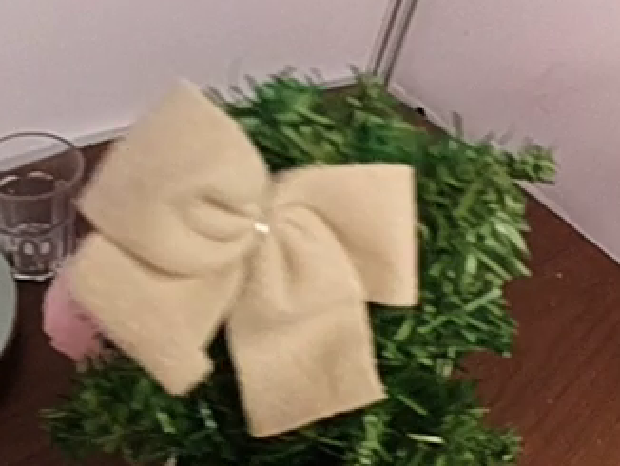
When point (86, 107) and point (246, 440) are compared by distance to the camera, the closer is point (246, 440).
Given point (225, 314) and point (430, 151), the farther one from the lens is point (430, 151).
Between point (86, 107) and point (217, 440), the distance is 53 cm.
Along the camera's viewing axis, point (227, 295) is 17 cm out.
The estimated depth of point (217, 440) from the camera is 19 cm.
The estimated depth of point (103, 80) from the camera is 63 cm.
